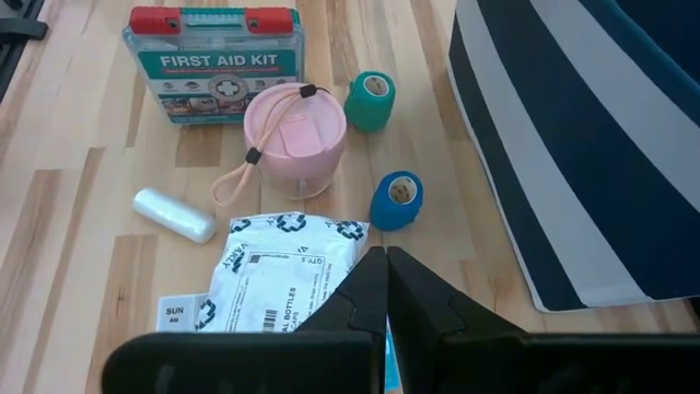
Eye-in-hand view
From what you can see, is the teal tape roll at 370,101 too wide to fit between fingers opened to 3 cm? Answer yes or no.
Yes.
How must the teal tape roll at 370,101 translate in the camera frame (left/right, up/down, forward/back) to arrive where the blue tape roll at 396,199 is? Measure in centimetres.
Right: 2.3 cm, down: 10.6 cm, back: 3.8 cm.
in the photo, does the blue tape roll at 396,199 have to go down or up to get to the pink round container at 295,130?
Up.
